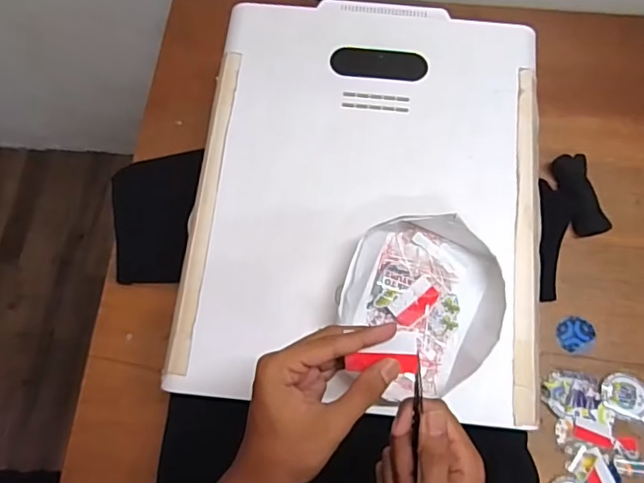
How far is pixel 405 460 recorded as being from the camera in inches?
15.30

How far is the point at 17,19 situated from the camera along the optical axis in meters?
1.52

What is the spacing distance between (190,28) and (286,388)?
0.75 meters

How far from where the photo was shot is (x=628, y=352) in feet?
2.36

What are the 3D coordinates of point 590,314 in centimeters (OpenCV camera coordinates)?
(38.5, 10.5, 74.1)

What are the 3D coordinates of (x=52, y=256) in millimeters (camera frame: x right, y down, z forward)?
(-842, 46, 1655)

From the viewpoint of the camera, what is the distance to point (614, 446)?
2.235 feet

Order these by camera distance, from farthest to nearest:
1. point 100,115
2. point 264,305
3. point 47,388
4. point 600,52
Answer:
point 100,115, point 47,388, point 600,52, point 264,305

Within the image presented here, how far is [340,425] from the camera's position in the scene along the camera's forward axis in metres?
0.36

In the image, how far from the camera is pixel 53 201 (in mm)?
1713

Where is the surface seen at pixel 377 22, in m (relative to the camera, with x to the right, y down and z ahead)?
(0.073, -0.289, 0.686)

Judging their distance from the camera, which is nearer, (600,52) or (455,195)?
(455,195)

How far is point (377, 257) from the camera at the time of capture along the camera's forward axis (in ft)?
1.90

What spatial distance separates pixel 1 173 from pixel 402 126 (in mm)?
1582

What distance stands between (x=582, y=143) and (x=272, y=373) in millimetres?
662

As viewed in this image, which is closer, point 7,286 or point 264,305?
point 264,305

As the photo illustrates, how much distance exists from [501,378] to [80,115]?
1.69 metres

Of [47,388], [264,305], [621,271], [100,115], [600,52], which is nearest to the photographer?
[264,305]

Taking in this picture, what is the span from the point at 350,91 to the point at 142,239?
0.38 m

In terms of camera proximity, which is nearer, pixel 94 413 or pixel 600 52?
pixel 94 413

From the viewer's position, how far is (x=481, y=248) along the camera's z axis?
54.8 centimetres

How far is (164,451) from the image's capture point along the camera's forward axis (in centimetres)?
63.3

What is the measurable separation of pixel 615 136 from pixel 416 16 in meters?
0.39
